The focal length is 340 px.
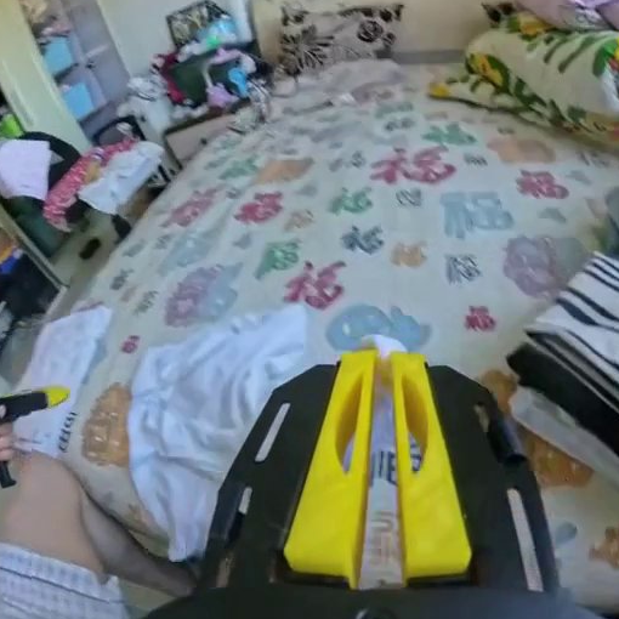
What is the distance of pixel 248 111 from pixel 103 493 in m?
1.82

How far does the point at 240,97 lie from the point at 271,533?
2260 mm

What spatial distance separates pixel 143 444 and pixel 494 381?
585 mm

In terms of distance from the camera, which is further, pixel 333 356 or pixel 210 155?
pixel 210 155

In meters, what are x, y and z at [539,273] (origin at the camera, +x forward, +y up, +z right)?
(0.504, 0.075, 0.394)

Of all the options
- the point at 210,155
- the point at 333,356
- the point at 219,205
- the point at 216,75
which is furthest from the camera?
the point at 216,75

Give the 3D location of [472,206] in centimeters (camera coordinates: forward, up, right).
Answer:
(66.6, 23.1, 34.1)

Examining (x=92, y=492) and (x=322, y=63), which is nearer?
(x=92, y=492)

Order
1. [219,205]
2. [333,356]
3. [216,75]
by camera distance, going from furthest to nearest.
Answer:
[216,75] > [219,205] > [333,356]

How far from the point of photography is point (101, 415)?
2.064ft

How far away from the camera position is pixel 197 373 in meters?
0.60

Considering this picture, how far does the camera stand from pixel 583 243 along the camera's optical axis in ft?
1.71

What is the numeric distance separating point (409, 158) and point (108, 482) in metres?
1.02

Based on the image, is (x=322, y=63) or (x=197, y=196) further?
(x=322, y=63)

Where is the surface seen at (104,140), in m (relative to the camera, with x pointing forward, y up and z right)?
(1.771, 1.029, -1.254)

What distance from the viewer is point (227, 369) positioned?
1.912ft

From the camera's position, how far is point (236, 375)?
0.57 m

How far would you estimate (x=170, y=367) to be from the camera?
0.64 m

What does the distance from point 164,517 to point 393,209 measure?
736 millimetres

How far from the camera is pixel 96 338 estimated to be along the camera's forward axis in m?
0.80

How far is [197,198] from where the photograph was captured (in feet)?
3.72

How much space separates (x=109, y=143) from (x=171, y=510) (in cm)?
210.4

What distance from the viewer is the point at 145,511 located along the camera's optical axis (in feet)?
1.55
